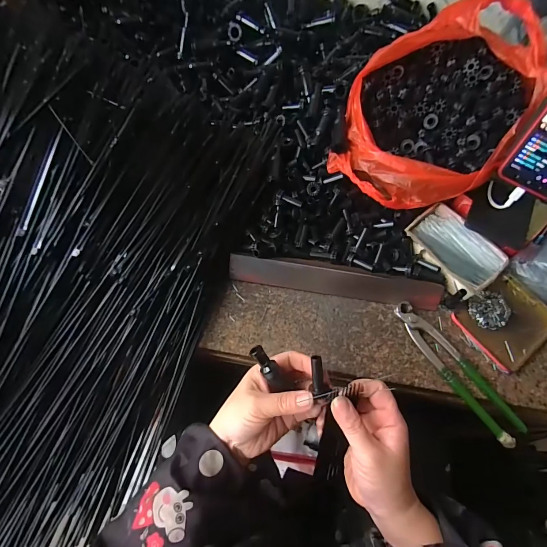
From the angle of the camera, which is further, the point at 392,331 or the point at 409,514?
the point at 392,331

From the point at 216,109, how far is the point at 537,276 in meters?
0.54

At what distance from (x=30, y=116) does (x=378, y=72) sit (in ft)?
1.48

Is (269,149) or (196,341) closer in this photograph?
(196,341)

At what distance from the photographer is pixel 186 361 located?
38.9 centimetres

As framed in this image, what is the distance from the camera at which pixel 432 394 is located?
38.8 centimetres

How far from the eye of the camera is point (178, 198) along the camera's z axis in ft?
1.39

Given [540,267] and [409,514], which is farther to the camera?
[540,267]

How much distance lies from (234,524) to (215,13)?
0.75m

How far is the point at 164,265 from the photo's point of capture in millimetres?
400

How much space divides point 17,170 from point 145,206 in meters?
0.14

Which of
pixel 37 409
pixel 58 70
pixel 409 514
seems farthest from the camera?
pixel 58 70

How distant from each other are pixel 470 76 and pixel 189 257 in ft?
1.46

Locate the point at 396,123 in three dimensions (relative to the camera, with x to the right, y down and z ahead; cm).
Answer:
(17.5, -21.1, 46.3)

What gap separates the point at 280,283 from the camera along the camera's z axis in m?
0.44

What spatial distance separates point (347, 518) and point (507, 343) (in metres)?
0.30

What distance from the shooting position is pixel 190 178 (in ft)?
1.40

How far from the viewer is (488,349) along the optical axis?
40.2cm

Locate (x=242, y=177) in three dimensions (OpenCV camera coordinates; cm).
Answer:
(-4.1, -12.8, 44.8)

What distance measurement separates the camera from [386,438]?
0.27 meters

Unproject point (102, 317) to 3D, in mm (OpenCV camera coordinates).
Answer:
(-192, 51, 369)

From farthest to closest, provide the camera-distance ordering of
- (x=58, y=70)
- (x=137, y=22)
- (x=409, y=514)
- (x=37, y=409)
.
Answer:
(x=137, y=22) > (x=58, y=70) > (x=37, y=409) > (x=409, y=514)

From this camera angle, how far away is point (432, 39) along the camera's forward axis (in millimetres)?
433
